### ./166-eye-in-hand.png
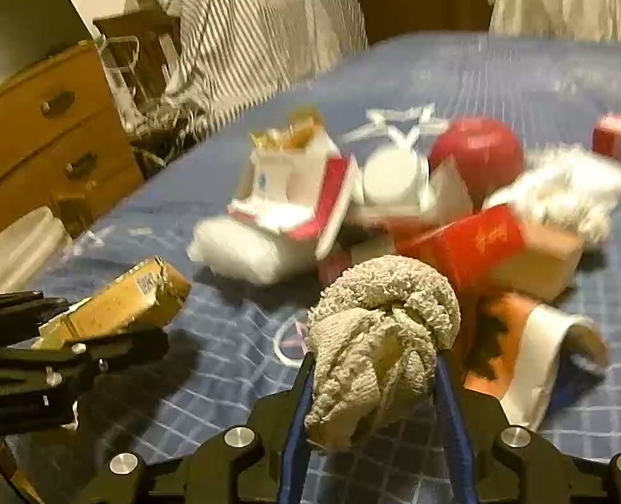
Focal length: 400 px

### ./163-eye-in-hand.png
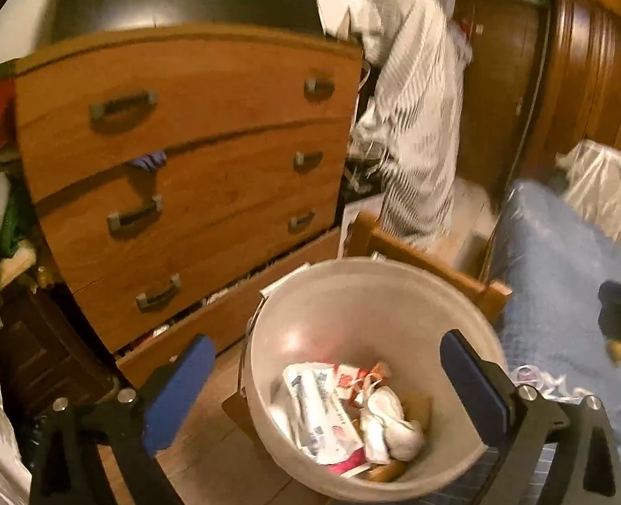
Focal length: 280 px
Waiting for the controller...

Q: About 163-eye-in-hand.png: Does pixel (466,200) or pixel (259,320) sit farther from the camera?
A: pixel (466,200)
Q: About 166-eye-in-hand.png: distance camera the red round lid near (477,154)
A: about 24.6 cm
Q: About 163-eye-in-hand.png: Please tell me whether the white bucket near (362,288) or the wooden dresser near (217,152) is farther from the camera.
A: the wooden dresser
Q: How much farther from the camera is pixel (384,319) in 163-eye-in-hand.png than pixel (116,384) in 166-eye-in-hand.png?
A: 12.5 cm
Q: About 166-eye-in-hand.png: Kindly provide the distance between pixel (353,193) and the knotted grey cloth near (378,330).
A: about 8.6 cm
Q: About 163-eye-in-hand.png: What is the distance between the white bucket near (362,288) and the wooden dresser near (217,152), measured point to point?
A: about 34.6 cm
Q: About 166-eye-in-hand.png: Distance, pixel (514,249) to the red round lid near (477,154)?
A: about 11.2 cm
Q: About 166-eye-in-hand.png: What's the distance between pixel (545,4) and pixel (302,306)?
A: about 148.1 cm
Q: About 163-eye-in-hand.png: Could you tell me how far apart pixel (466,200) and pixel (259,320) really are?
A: about 219.2 cm
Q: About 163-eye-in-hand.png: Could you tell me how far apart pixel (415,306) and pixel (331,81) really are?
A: about 54.2 cm
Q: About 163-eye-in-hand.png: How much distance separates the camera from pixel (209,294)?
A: about 61.9 cm
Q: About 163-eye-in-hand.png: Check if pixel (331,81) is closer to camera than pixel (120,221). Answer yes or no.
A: no
